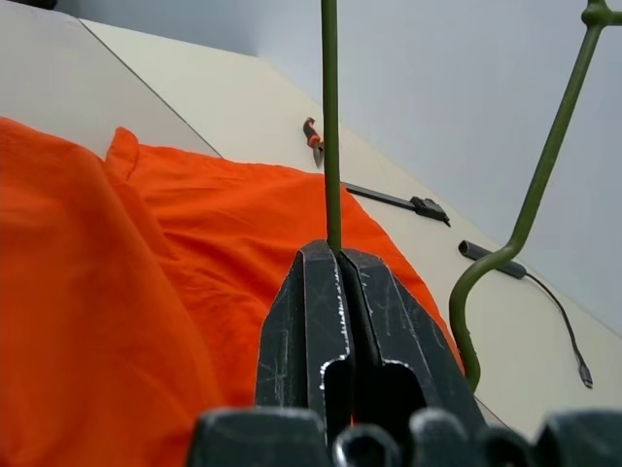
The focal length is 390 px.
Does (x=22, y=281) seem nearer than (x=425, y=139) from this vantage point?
Yes

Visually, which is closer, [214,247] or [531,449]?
[531,449]

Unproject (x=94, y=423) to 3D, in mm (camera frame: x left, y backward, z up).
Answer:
(89, -160, -81)

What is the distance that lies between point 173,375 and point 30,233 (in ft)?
0.433

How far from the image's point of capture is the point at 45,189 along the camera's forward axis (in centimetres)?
25.5

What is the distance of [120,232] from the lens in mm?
230

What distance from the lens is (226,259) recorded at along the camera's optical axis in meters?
0.283

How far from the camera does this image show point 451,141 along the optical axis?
0.630 m

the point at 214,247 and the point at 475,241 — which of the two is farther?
the point at 475,241

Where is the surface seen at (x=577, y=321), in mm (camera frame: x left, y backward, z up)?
(-379, -532, -126)

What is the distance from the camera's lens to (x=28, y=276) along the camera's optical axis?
208 millimetres

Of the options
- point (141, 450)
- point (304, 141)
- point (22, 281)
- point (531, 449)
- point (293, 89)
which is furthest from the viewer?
point (293, 89)

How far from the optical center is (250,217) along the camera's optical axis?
328 millimetres

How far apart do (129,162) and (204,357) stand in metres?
0.206

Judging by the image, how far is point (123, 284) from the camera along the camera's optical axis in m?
0.209

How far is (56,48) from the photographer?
464 millimetres

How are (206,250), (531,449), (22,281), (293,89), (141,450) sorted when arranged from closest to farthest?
(531,449) → (141,450) → (22,281) → (206,250) → (293,89)

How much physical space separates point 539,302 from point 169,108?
0.552 meters

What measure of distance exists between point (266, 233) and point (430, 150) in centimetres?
43.0

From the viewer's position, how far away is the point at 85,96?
40.8 cm

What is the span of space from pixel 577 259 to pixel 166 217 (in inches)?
22.92

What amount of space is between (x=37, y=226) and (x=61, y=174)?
0.044m

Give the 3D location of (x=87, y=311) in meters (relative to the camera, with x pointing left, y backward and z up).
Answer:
(0.114, -0.198, -0.042)
